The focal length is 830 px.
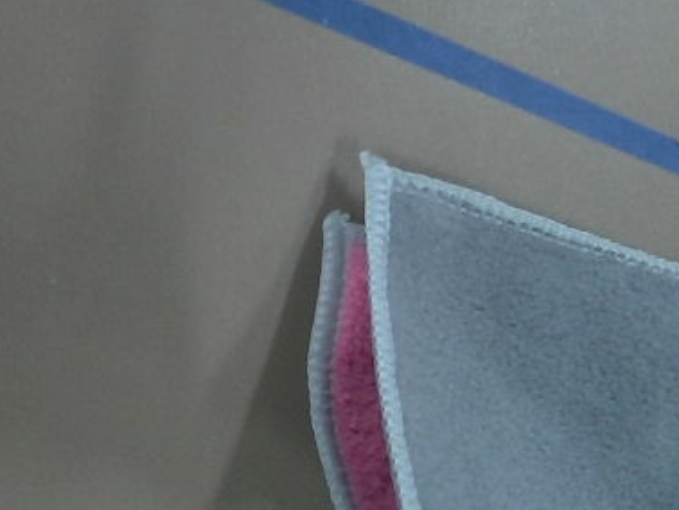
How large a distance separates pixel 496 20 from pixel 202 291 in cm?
11.1

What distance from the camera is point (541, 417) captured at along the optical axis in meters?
0.210

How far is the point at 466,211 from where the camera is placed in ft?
0.701

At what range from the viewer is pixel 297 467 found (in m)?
0.210

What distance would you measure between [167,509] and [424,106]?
0.121 metres

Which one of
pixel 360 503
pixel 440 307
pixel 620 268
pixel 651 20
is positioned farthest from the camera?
pixel 651 20

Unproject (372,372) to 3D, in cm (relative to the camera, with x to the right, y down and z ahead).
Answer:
(0.8, 2.8, 19.6)

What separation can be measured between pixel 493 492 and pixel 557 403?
0.032 m

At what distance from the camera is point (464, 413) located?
200 mm

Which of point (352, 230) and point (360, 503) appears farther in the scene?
point (352, 230)

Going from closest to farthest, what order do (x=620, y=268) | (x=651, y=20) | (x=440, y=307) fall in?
(x=440, y=307) → (x=620, y=268) → (x=651, y=20)

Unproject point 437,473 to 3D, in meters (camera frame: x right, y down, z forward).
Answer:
(0.023, 0.050, 0.191)

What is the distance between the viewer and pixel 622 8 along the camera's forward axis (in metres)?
0.247

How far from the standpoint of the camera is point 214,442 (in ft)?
0.665

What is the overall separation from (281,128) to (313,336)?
53 millimetres

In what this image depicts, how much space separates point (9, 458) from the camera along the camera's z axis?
18.7 centimetres

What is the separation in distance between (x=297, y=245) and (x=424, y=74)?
59mm

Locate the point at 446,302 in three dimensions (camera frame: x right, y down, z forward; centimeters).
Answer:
(2.7, 1.2, 20.7)

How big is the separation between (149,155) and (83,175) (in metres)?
0.016

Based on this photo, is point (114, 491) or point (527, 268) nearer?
point (114, 491)

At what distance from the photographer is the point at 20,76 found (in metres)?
0.189

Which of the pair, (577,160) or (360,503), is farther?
(577,160)

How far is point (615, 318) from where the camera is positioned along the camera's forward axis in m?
0.225
